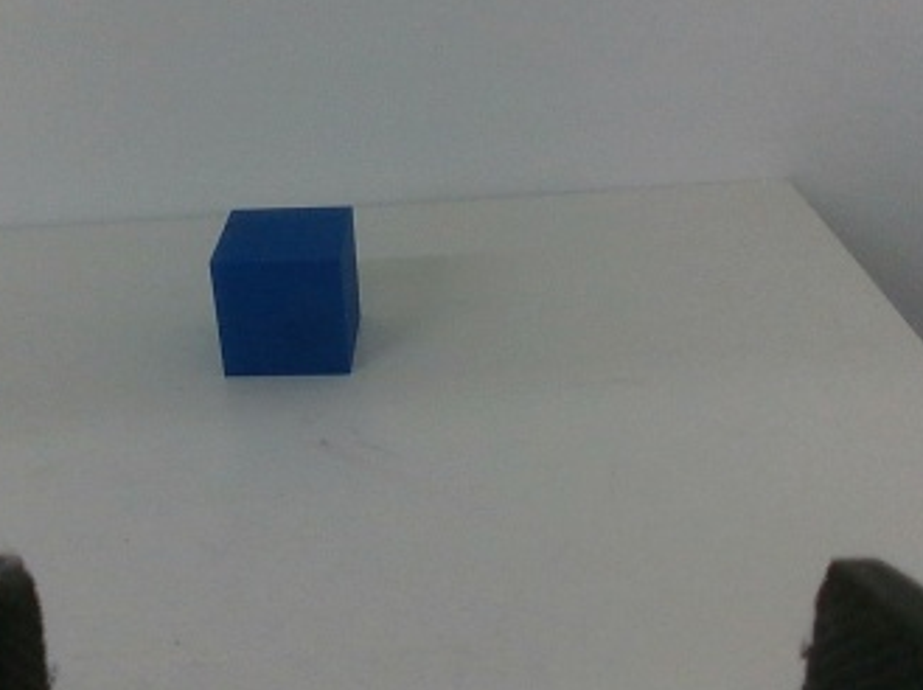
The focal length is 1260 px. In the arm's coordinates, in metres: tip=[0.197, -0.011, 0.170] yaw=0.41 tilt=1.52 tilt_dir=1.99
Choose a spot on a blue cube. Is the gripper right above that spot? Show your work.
Blue cube: at (284, 256)
Spot straight below the gripper: below the picture
Error right in the picture ≈ -0.043 m
Error up in the picture ≈ 0.343 m
Picture right, in the arm's axes = (cos(yaw), sin(yaw)) = (cos(0.41), sin(0.41)) = (0.917, 0.399)
Picture up, in the arm's axes = (-sin(yaw), cos(yaw)) = (-0.399, 0.917)
Move = error right × picture right + error up × picture up = -0.043 × (0.917, 0.399) + 0.343 × (-0.399, 0.917) = (-0.176, 0.297) m
Target = tip + move = (0.197, -0.011) + (-0.176, 0.297) = (0.021, 0.286) m
Length of the move = √((-0.176)² + 0.297²) = 0.345 m
Lined up (within 0.02 m)? 0.345 ≥ 0.02, so no
